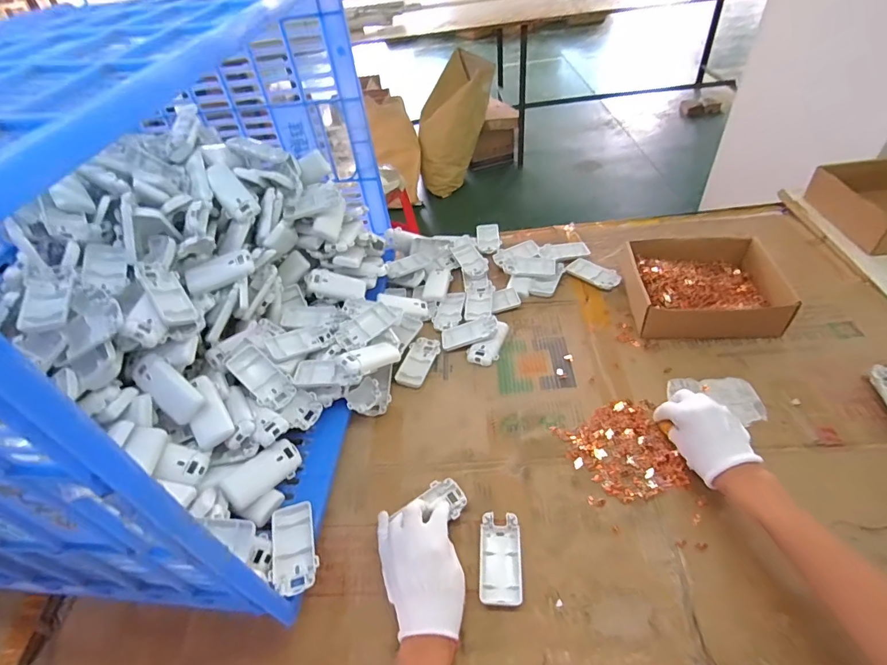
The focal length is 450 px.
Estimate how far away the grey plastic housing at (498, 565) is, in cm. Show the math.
Opposite edges: (507, 512), (506, 607)
Physical size ≈ 11.0 cm
Size in the image = √((507 - 506)² + (607 - 512)²) = 95 px
Distance = focal length × physical size / size in the image = 450 × 11.0 / 95 = 52.1 cm
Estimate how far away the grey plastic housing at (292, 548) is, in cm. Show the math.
Opposite edges: (295, 503), (295, 595)
Physical size ≈ 10.5 cm
Size in the image = 595 - 503 = 92 px
Distance = focal length × physical size / size in the image = 450 × 10.5 / 92 = 51.4 cm
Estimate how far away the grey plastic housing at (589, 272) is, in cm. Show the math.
Opposite edges: (568, 264), (619, 284)
Physical size ≈ 10.2 cm
Size in the image = √((619 - 568)² + (284 - 264)²) = 55 px
Distance = focal length × physical size / size in the image = 450 × 10.2 / 55 = 83.5 cm
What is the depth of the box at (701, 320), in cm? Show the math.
Opposite edges: (628, 299), (797, 295)
Physical size ≈ 28.3 cm
Size in the image = √((797 - 628)² + (299 - 295)²) = 169 px
Distance = focal length × physical size / size in the image = 450 × 28.3 / 169 = 75.4 cm
